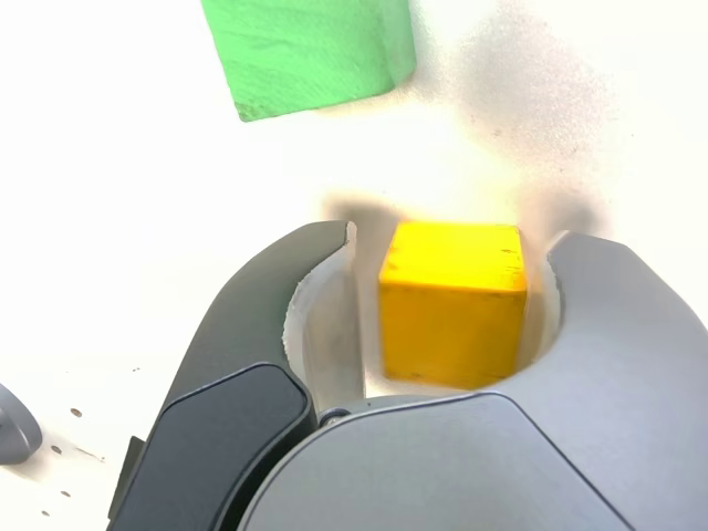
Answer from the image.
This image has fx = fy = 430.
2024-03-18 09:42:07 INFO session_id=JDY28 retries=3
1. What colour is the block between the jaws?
The block between the jaws is yellow.
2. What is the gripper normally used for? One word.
Grasping
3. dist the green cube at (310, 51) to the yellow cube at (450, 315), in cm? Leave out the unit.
7.4
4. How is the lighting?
It is very bright, with much of the surface washed out to white.
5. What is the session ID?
JDY28
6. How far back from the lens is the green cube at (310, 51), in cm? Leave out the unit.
9.6
